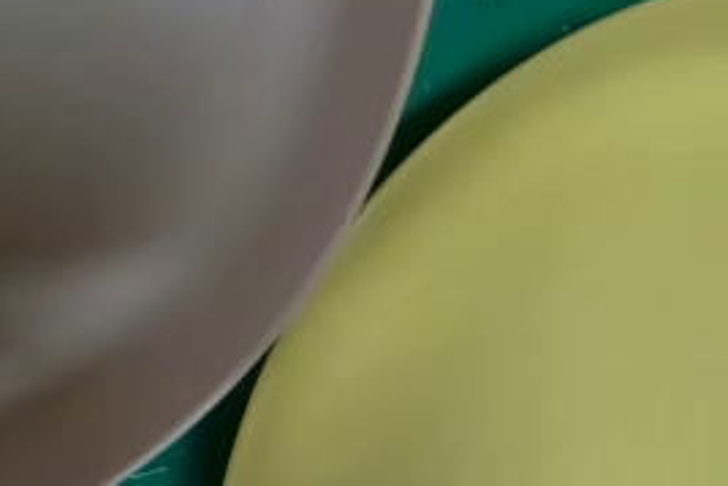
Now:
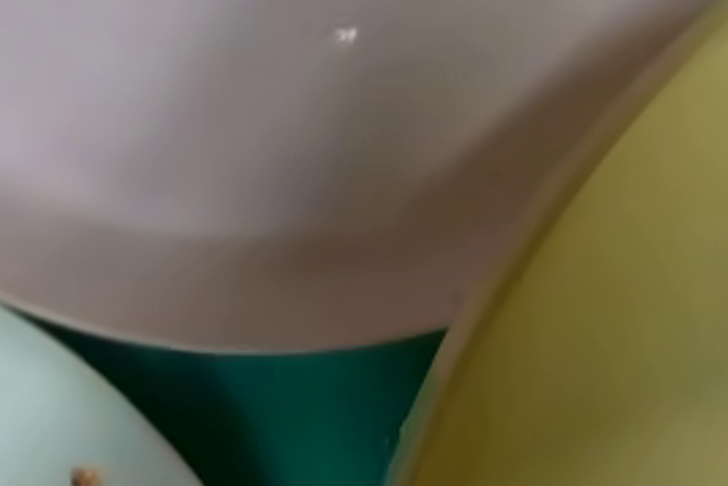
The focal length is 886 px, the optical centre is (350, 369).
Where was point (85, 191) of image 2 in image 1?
out of view
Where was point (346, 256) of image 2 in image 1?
out of view
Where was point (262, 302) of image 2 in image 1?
out of view
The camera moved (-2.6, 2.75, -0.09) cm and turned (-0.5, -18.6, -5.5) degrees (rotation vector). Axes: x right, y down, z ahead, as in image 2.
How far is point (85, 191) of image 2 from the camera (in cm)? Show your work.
Same point in image 1: out of view, so can't triangulate
Estimated depth ≈ 14.4 cm
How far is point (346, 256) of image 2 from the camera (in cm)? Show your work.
Same point in image 1: out of view, so can't triangulate
Estimated depth ≈ 14.0 cm
